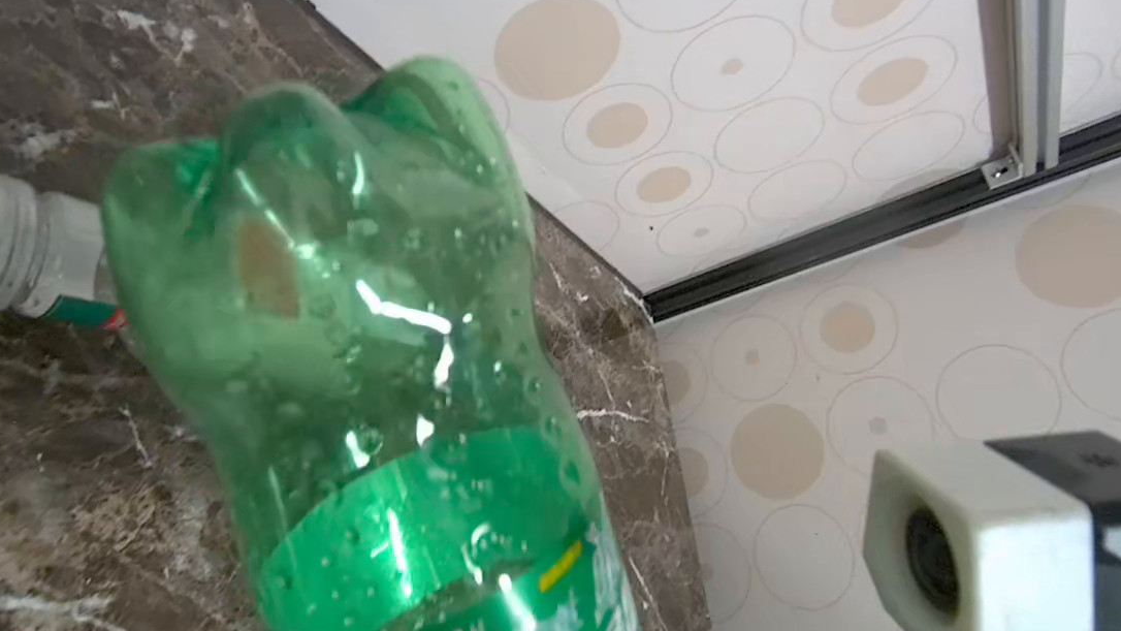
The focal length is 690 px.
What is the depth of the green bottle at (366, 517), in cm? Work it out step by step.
Real size: about 5.3 cm
Edges: (245, 562), (584, 437)
Apparent size = sqrt((584 - 245)^2 + (562 - 437)^2) = 361 px
Distance = focal length * real size / apparent size = 690 * 5.3 / 361 = 10.1 cm
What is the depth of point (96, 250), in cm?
23.8
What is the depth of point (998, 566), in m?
0.112
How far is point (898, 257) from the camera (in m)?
0.800
